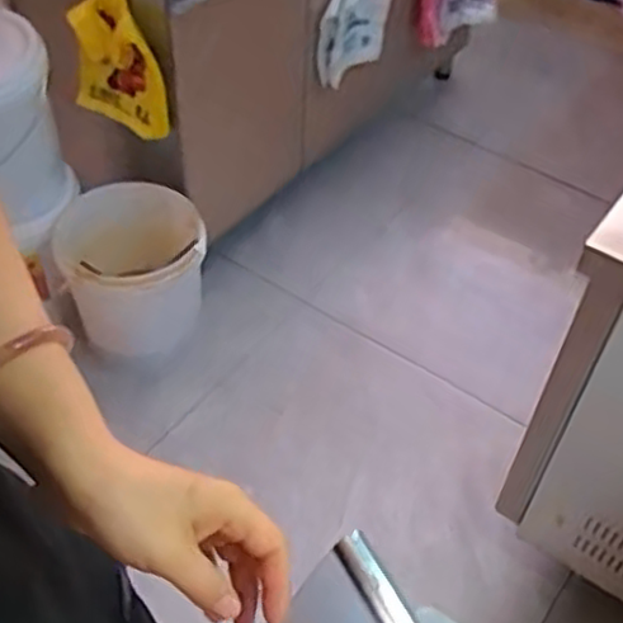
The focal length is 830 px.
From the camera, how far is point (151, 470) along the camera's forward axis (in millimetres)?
442

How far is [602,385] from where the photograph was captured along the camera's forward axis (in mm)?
1112

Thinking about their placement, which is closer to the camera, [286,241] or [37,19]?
[37,19]

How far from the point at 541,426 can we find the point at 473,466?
0.465m

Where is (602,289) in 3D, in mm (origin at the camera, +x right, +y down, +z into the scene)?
(350, -25, 1003)

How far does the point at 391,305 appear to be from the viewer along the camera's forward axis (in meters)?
2.106

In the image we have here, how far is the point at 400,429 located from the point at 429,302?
17.28 inches

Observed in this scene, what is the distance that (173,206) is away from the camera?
180.0cm

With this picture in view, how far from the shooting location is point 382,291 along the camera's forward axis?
2.148 m

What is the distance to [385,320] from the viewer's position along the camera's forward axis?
206.0 centimetres

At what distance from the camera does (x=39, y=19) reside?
5.827 ft

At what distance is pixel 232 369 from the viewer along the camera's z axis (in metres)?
1.870

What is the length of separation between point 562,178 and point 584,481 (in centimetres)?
142.0

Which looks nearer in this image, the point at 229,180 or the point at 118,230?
the point at 118,230

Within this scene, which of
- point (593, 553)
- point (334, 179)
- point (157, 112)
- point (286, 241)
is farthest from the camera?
point (334, 179)

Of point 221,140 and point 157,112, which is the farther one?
point 221,140

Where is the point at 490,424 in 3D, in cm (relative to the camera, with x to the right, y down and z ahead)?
(39.2, 24.7, 180.5)

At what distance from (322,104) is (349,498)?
1.002m

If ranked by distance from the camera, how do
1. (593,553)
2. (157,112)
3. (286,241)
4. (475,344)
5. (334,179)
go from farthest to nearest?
(334,179) > (286,241) > (475,344) > (157,112) > (593,553)

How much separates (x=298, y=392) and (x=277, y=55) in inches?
31.67

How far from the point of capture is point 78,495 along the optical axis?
42.5 centimetres

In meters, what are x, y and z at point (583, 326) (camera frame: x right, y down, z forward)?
(0.350, 0.020, 1.071)

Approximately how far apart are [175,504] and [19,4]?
160.2 centimetres
